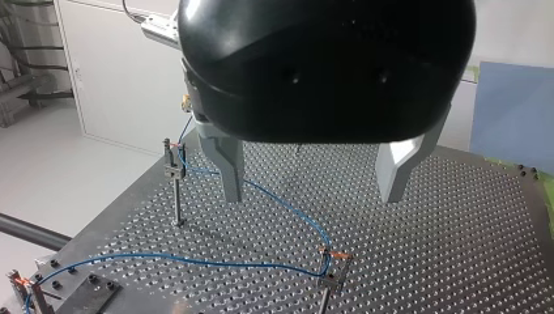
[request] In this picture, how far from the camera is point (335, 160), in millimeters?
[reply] About 921 millimeters
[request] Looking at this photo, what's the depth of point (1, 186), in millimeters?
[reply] About 1750 millimeters
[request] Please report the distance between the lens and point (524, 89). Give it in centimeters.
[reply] About 125.6 centimeters
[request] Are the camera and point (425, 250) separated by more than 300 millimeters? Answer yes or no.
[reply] Yes
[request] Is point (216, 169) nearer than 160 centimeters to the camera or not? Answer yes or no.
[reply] Yes
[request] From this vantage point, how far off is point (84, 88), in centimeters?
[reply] About 193.0 centimeters
